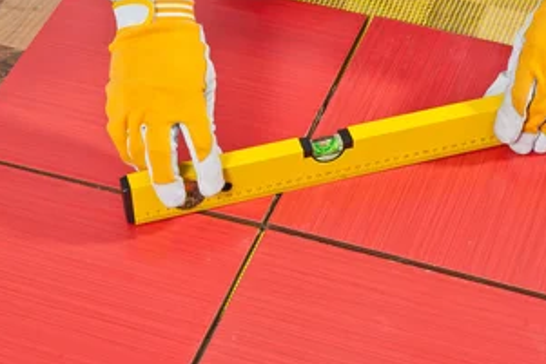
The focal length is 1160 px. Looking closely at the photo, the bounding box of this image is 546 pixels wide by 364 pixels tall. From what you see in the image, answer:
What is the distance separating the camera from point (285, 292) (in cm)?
229

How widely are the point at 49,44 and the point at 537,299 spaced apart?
4.28 feet

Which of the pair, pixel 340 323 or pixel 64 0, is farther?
pixel 64 0

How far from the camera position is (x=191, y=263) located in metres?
2.35

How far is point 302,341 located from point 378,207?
37 centimetres

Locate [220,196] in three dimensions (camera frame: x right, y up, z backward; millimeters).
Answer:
(-109, -30, -2407)

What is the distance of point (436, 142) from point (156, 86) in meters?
0.62

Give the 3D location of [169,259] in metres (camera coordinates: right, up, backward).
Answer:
(-0.21, -0.16, -2.36)

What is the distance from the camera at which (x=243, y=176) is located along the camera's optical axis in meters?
2.38

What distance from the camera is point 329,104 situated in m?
2.61

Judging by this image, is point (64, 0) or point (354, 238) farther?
point (64, 0)

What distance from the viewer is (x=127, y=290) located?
2.31m

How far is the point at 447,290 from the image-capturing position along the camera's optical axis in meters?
2.29

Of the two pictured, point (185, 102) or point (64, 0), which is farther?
point (64, 0)

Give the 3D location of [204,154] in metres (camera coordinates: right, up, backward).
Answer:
(-0.13, 0.05, -2.27)

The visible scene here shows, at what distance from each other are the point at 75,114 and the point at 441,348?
997mm

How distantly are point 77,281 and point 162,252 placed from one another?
18 cm

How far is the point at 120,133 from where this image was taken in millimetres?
2266

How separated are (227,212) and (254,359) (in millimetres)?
363

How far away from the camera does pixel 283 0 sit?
2856mm

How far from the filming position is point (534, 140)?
8.05 ft
